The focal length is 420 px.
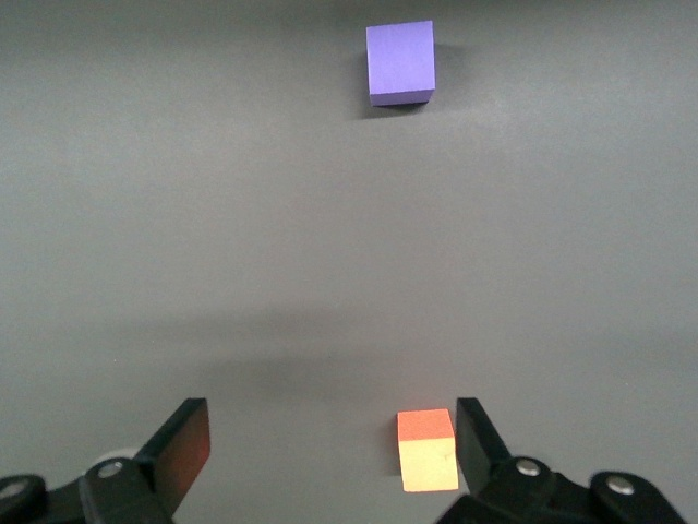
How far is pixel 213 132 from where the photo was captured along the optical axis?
470mm

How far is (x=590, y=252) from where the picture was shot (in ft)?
1.51

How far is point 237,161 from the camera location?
47.3 cm

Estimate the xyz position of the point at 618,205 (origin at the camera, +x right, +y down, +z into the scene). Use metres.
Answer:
(0.286, -0.062, 0.448)

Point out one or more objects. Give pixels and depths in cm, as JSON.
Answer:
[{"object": "orange block", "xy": [426, 448], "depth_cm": 45.2}, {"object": "purple block", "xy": [400, 63], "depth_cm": 39.0}]

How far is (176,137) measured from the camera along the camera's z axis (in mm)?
474

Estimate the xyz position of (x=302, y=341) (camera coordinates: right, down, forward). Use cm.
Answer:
(-5.9, 9.3, 50.5)

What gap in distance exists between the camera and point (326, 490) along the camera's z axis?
1.770 feet

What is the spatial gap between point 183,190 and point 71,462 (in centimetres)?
40.6

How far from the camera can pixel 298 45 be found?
1.464 feet

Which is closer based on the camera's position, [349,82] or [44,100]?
[349,82]

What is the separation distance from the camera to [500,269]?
0.47m

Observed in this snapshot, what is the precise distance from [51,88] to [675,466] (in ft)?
2.77

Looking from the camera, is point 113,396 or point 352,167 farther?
point 113,396

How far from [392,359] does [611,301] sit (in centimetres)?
25.4

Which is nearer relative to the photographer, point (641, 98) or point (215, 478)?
point (641, 98)

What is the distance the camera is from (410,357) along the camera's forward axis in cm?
49.7

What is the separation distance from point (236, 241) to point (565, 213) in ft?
1.21
